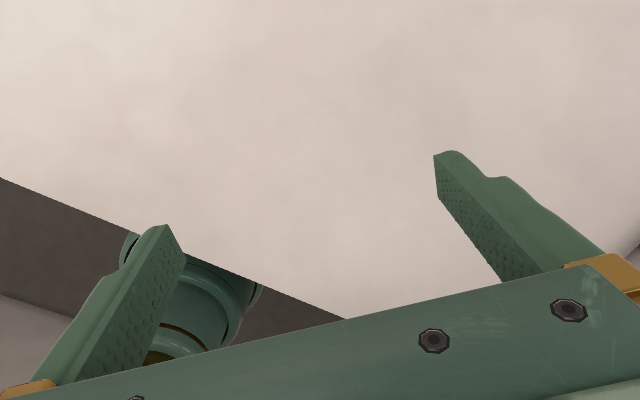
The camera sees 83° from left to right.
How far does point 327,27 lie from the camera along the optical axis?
1.021 feet

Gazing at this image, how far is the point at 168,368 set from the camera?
65 millimetres

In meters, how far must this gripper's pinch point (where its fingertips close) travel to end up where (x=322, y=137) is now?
0.213

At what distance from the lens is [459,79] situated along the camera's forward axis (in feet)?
1.103

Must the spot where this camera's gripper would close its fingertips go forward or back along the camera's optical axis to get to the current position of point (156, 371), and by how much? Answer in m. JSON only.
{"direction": "back", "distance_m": 0.087}

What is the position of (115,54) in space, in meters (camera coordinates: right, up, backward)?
(-0.175, 0.125, -0.313)

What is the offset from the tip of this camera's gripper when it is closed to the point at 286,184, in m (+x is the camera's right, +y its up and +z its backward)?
(-0.028, 0.020, -0.223)

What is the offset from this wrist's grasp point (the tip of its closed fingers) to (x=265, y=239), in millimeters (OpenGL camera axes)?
(-54, -40, -252)

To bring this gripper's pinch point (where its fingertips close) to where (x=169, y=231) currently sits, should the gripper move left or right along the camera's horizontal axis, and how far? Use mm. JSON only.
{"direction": "left", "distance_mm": 55}

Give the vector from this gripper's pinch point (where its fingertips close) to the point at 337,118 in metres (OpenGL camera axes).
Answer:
(0.024, 0.082, -0.195)

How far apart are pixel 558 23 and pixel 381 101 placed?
16.5 cm

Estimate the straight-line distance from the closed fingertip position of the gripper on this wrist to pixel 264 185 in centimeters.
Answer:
22.9

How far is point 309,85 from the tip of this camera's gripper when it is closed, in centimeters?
21.0

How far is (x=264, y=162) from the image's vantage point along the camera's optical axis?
36.4 cm

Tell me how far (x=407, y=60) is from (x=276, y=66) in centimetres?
11.7

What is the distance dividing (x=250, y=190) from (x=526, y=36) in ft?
0.961

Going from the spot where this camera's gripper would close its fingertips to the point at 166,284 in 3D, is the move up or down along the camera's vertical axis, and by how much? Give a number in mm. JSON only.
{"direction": "down", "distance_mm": 28}

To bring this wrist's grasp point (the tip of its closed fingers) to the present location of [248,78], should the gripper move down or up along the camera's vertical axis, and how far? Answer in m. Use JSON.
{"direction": "up", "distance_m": 0.113}

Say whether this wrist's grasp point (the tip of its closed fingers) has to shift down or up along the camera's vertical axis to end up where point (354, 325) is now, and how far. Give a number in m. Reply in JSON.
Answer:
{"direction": "down", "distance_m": 0.018}

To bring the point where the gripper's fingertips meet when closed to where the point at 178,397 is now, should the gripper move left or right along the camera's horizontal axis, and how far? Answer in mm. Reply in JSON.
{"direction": "left", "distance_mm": 16}
